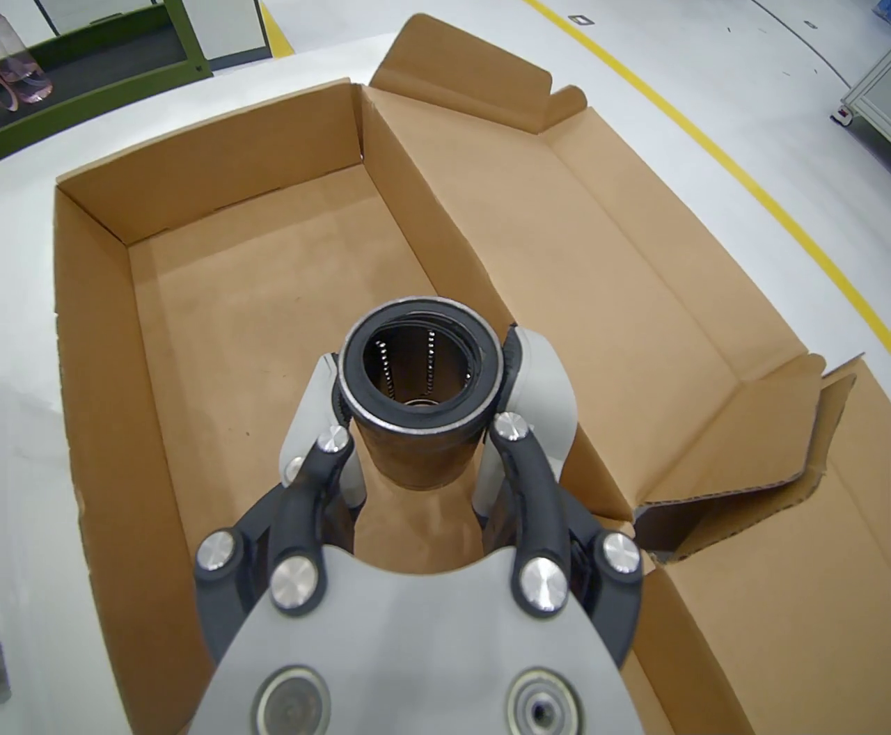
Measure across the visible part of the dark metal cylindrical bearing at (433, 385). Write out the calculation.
True size ≈ 5.0 cm
Opposite edges: (356, 421), (502, 354)
Size in the image = √((502 - 356)² + (421 - 354)²) = 161 px
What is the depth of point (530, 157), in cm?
28.6
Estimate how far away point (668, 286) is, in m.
0.276
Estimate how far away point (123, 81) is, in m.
0.555
